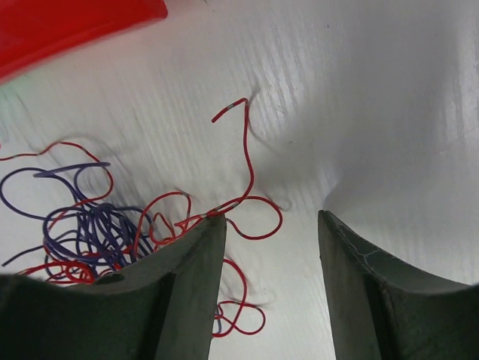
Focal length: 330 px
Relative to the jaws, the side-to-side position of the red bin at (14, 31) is 3.6 inches to the left.
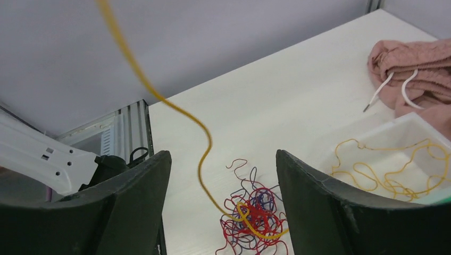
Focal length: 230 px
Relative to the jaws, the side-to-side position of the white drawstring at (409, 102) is 12.7 inches to the right.
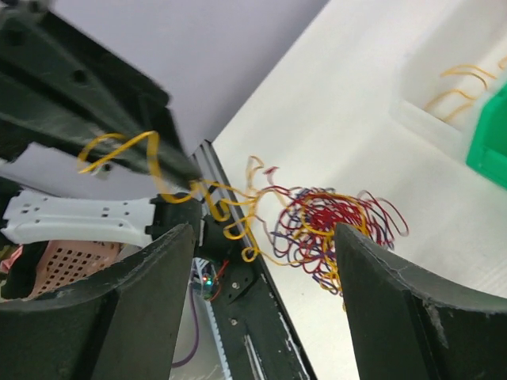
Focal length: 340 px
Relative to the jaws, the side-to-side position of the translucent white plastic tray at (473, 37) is 9.4 inches to the right.
